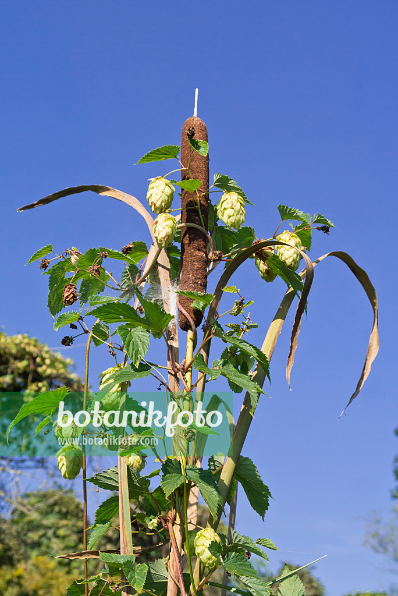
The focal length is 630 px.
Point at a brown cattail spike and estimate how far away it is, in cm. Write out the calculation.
Position in the image: (194, 216)
Opposite edges: (189, 329), (194, 116)
Size in the image = √((194 − 189)² + (329 − 116)²) = 213 px
Actual size ≈ 18.7 cm
Distance from the camera = focal length × actual size / size in the image = 630 × 18.7 / 213 = 55.3 cm
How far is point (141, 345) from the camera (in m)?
0.474
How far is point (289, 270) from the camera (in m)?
0.542
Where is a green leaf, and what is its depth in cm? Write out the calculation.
Position in the image: (132, 316)
Opposite edges: (92, 311), (171, 319)
Size in the image = √((171 − 92)² + (319 − 311)²) = 79 px
Actual size ≈ 6.2 cm
Distance from the camera = focal length × actual size / size in the image = 630 × 6.2 / 79 = 49.4 cm
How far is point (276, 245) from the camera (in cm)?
54.7
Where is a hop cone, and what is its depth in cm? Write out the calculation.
Position in the image: (113, 390)
Opposite edges: (110, 366), (111, 410)
Size in the image = √((111 − 110)² + (410 − 366)²) = 44 px
Actual size ≈ 3.7 cm
Distance from the camera = focal length × actual size / size in the image = 630 × 3.7 / 44 = 53.0 cm
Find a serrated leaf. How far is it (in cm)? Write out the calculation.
Position in the image: (41, 405)
Opposite edges: (5, 433), (68, 388)
Size in the image = √((68 − 5)² + (433 − 388)²) = 77 px
Actual size ≈ 6.6 cm
Distance from the camera = focal length × actual size / size in the image = 630 × 6.6 / 77 = 54.0 cm
